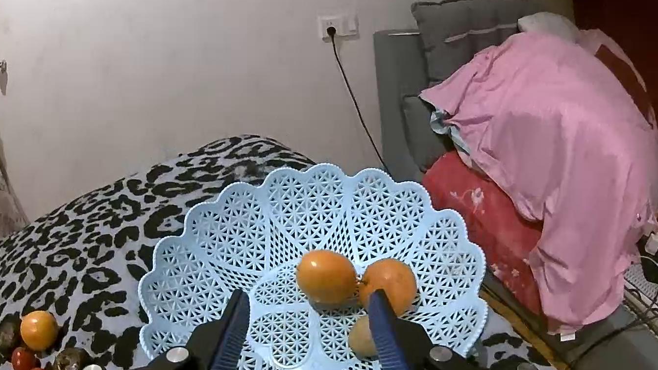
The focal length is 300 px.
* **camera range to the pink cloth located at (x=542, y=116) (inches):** 24.6
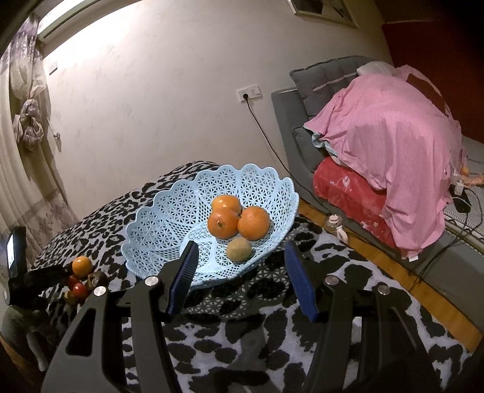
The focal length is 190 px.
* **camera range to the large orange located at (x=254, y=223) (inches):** 7.9
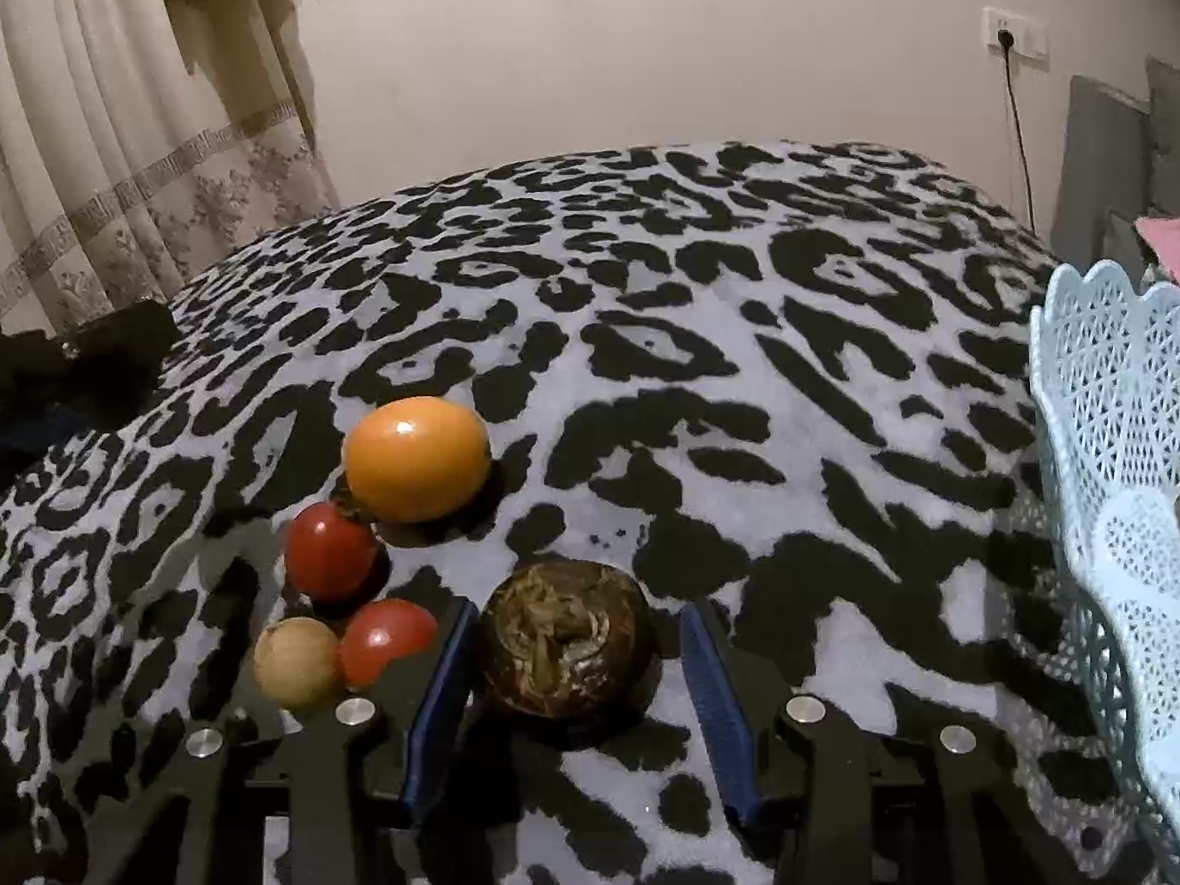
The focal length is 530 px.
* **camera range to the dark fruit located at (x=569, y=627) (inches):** 4.2
